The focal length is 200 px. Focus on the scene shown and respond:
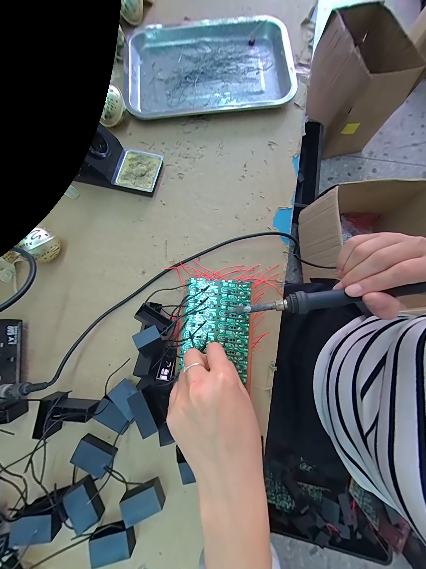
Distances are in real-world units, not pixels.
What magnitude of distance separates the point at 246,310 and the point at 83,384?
265 millimetres

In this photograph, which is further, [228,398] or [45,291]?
[45,291]

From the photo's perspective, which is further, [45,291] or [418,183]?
[418,183]

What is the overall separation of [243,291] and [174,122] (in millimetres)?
346

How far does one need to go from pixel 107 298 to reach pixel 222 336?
7.50 inches

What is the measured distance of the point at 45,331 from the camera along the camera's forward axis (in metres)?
0.308

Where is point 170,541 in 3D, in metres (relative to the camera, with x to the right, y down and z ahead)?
(-0.055, 0.330, 0.256)

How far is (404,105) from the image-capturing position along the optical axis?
101.8cm

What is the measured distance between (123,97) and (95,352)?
1.442 ft

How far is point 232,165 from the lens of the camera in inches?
13.83

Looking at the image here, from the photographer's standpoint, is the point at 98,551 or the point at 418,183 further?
the point at 418,183

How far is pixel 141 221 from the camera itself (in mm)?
337

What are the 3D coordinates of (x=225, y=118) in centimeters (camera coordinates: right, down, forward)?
(2.3, -29.9, 35.9)

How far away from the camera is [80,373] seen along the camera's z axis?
29.5 cm

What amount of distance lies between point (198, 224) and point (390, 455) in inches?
14.09

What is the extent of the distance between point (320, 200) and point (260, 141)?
61.4 centimetres

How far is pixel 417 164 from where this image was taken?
1172 mm

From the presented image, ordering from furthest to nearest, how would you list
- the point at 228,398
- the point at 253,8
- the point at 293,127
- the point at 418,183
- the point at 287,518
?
the point at 418,183 > the point at 287,518 > the point at 253,8 > the point at 293,127 > the point at 228,398

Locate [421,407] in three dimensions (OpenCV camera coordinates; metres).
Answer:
(0.191, 0.112, 0.182)

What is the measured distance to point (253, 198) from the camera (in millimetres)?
337

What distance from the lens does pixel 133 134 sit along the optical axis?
36.7 centimetres

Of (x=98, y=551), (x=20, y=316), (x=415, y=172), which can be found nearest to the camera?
(x=98, y=551)

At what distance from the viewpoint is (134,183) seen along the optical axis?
13.11 inches
